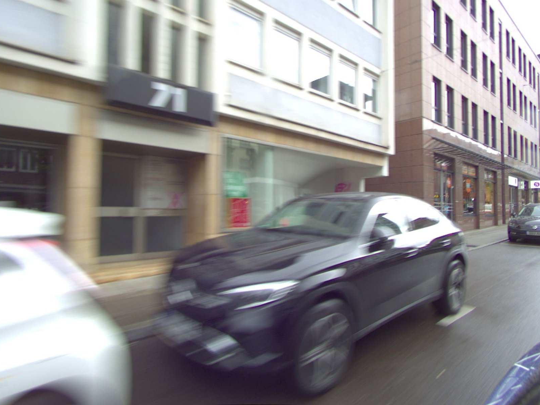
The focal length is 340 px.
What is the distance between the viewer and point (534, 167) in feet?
92.6

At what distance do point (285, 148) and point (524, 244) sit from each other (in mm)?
9863

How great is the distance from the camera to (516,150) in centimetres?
2427

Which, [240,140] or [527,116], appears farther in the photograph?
[527,116]

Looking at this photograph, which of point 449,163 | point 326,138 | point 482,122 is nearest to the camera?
point 326,138

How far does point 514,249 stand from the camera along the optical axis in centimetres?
1095

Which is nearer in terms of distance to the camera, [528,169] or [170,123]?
[170,123]

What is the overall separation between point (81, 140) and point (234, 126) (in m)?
3.12

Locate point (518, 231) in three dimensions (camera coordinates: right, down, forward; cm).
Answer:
(955, 105, 1334)

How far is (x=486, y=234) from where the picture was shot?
50.0ft

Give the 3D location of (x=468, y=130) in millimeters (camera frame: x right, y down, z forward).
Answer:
(10407, -3651, 18043)

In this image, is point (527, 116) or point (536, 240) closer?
point (536, 240)

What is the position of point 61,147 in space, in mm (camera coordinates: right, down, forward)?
(-3744, -953, 5854)

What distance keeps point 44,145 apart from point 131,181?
1.60 metres

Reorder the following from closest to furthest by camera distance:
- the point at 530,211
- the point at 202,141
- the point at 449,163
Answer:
1. the point at 202,141
2. the point at 530,211
3. the point at 449,163

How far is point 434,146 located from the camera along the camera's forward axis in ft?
48.4

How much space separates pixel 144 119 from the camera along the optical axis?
19.4 feet

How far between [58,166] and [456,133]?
16875 millimetres

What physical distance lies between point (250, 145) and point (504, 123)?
71.9ft

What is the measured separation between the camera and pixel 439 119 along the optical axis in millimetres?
15058

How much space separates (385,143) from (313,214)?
790 cm

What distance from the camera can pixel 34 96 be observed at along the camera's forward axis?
4.80 m

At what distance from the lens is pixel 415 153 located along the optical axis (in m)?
14.4
